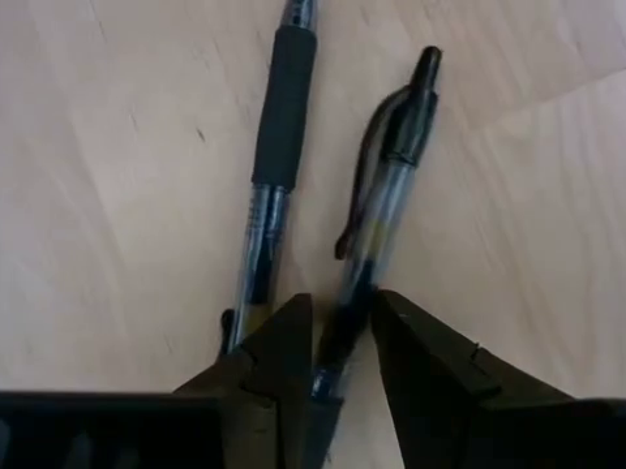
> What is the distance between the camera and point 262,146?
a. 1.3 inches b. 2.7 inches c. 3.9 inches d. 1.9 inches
c.
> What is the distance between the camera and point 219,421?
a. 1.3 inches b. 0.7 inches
a.
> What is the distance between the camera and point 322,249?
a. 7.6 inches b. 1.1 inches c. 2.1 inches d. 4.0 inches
d.
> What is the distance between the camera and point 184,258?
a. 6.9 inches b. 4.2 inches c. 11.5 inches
b.
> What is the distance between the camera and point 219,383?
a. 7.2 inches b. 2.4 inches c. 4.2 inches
b.
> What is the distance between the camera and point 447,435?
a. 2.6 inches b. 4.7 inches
a.
